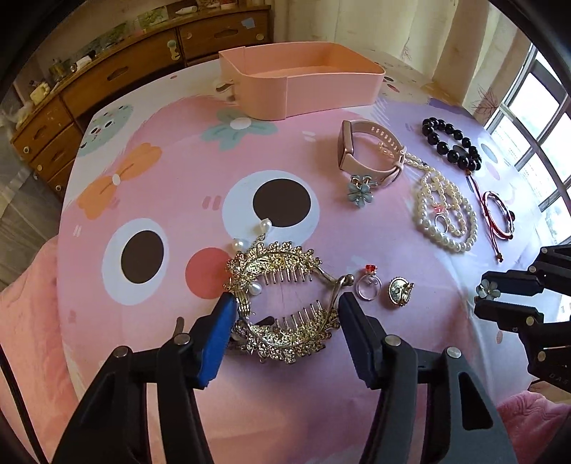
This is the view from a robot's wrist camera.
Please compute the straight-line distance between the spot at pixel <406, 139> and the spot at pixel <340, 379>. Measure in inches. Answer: 9.2
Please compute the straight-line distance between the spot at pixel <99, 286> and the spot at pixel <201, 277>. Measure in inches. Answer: 3.7
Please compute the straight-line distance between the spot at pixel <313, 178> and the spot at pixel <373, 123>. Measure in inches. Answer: 3.3
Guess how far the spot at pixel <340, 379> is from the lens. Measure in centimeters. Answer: 11.0
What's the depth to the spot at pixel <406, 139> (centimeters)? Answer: 19.3
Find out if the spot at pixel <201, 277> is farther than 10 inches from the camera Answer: nope
